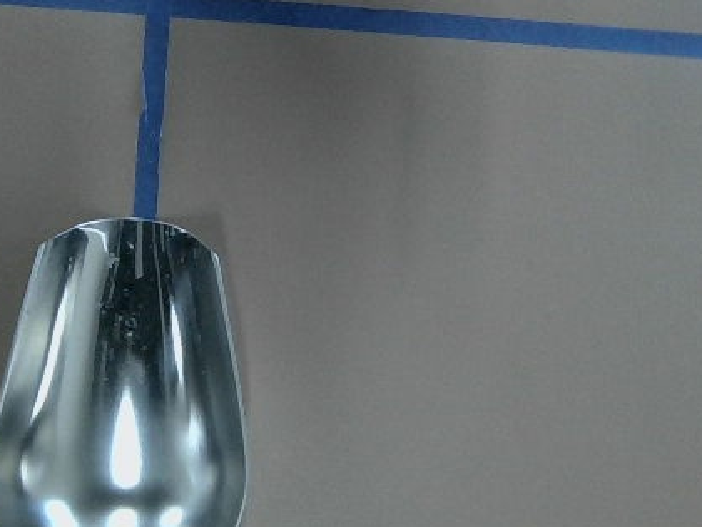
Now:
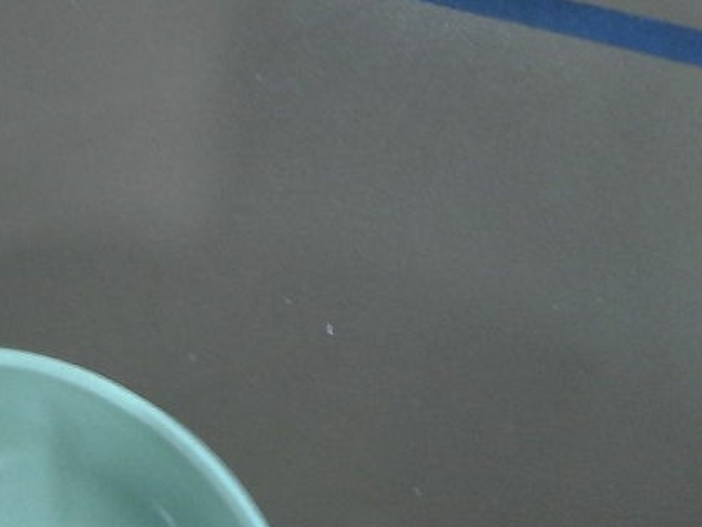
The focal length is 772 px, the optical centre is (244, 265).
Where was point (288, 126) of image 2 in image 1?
out of view
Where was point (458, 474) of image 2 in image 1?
out of view
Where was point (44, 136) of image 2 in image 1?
out of view
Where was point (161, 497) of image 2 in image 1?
out of view
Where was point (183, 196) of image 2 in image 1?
out of view
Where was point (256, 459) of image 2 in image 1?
out of view
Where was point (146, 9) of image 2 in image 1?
out of view
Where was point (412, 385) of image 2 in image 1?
out of view
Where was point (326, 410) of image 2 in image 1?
out of view
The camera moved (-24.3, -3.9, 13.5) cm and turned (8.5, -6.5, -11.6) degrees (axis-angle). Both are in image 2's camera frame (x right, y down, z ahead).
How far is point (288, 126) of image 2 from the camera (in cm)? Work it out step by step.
Match in image 1: out of view, so can't triangulate
Depth by eye: about 21.6 cm
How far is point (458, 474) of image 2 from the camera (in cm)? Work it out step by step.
Match in image 1: out of view, so can't triangulate
Depth by eye: about 20.3 cm
